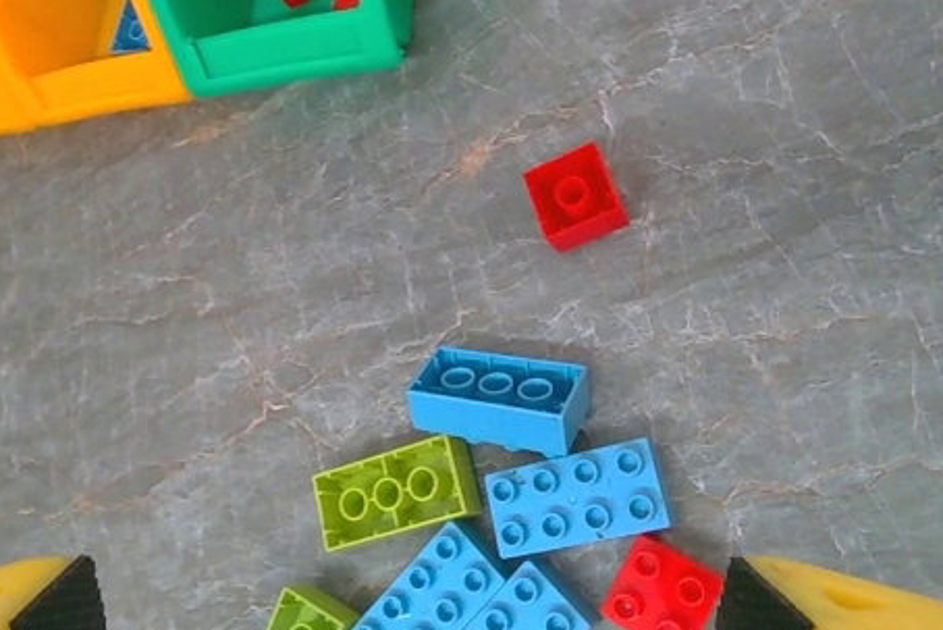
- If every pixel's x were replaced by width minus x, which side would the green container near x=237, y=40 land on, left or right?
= right
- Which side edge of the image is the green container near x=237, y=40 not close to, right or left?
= right
